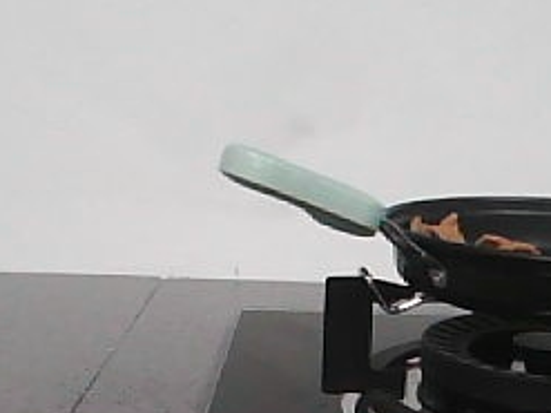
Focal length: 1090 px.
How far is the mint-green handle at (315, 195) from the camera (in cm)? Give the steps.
True size: about 6.3 cm
Endpoints: (223, 151), (380, 226)
Apparent size = sqrt((380 - 223)^2 + (226 - 151)^2) = 174 px
Depth = focal length * true size / apparent size = 1090 * 6.3 / 174 = 39.5 cm
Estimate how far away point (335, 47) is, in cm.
69.3
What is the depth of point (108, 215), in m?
0.723
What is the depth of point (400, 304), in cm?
44.9
